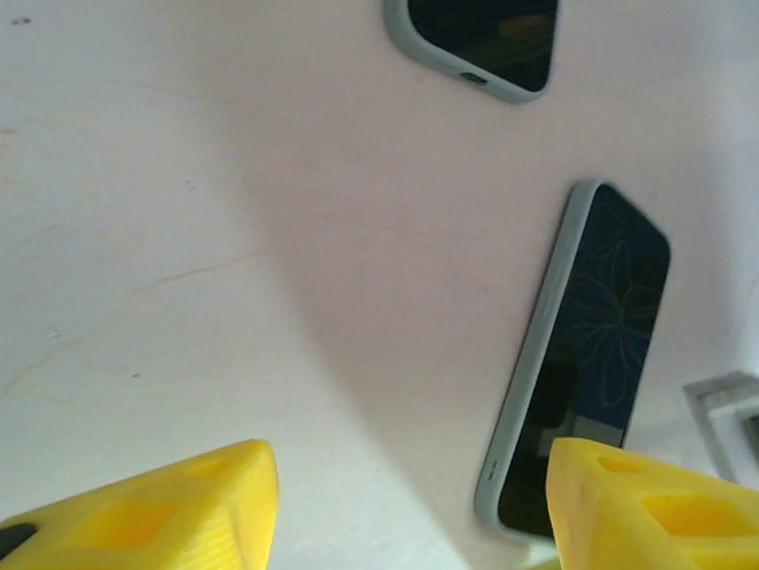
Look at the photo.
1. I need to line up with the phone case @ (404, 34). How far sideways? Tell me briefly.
Best guess: 0.2 cm left.
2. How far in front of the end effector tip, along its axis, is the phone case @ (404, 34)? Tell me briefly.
11.4 cm forward.
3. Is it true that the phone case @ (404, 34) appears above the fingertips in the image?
Yes.
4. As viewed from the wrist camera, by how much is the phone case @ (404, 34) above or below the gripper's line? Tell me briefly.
6.6 cm up in the wrist view.
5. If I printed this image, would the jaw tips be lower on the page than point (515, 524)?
No.
